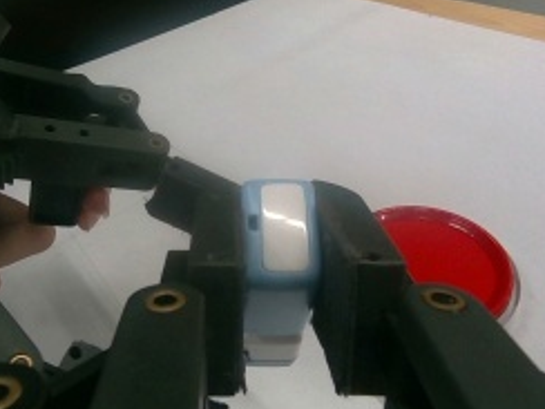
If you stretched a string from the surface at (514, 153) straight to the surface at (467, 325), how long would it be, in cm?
26.8
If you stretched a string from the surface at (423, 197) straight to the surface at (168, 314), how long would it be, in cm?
23.6
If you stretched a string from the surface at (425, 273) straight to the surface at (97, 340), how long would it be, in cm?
15.4
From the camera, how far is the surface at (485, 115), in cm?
33.6
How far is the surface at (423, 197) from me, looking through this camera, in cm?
27.9
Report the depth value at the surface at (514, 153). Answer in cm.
30.3
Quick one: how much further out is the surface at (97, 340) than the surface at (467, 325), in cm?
15.7
